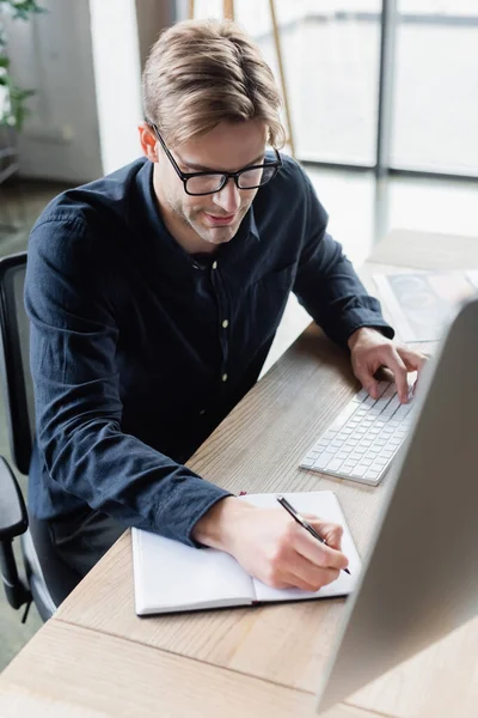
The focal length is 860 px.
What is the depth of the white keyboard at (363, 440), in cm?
128.1
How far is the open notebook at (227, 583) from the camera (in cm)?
98.9
